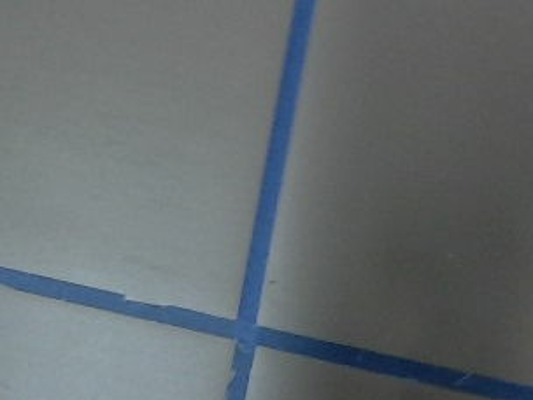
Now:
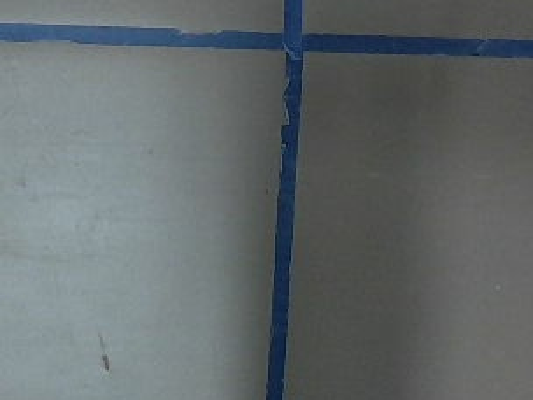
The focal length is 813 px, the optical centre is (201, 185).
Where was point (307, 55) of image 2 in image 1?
[260, 350]
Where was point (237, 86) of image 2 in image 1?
[177, 369]
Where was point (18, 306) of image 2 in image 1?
out of view
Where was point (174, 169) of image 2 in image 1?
out of view
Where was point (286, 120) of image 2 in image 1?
out of view
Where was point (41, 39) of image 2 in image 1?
out of view
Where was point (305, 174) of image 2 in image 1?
out of view
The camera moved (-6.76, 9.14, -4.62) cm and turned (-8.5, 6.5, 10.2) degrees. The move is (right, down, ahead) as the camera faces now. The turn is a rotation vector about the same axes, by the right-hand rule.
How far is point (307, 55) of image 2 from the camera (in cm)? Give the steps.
Match in image 1: (260, 350)
Lens distortion: small
Corrected for the turn = (260, 350) rotated by (8.5, -6.5, -10.2) degrees = (185, 223)
Disparity in y = 223 - 55 = 168 px
Pixels from centre = 223 - 185 = 38 px
Depth = (focal length * move down - pixels from centre * move ahead) / disparity = (813 * 9.14 - 38 * (-4.62)) / 168 = (7430.82 - (-175.56)) / 168 = 7606.38 / 168 = 45.3 cm
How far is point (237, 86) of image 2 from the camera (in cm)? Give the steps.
Match in image 1: (177, 369)
Lens distortion: small
Corrected for the turn = (177, 369) rotated by (8.5, -6.5, -10.2) degrees = (108, 256)
Disparity in y = 256 - 86 = 170 px
Pixels from centre = 256 - 185 = 71 px
Depth = (focal length * move down - pixels from centre * move ahead) / disparity = (813 * 9.14 - 71 * (-4.62)) / 170 = (7430.82 - (-328.02)) / 170 = 7758.84 / 170 = 45.6 cm
